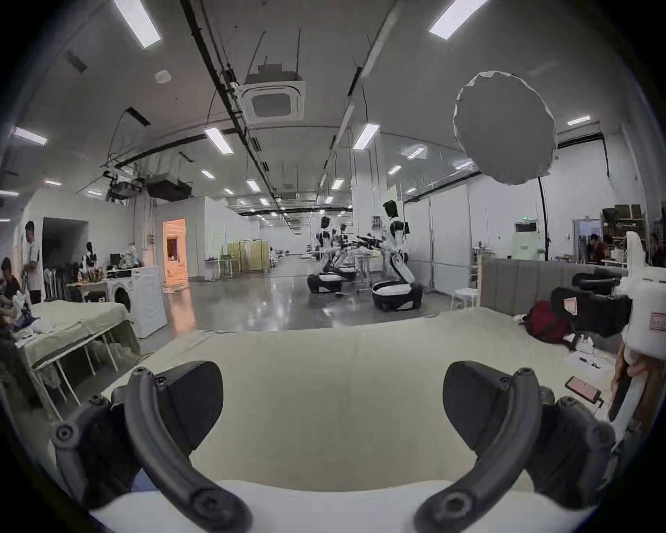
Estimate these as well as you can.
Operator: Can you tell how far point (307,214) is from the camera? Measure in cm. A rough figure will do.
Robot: 763 cm
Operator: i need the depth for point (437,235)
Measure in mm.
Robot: 3176 mm
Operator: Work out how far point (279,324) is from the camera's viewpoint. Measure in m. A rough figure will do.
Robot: 2.60 m
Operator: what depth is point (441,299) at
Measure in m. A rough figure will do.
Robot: 2.97 m
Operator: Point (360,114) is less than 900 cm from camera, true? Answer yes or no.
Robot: yes
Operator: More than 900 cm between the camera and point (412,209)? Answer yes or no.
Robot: no
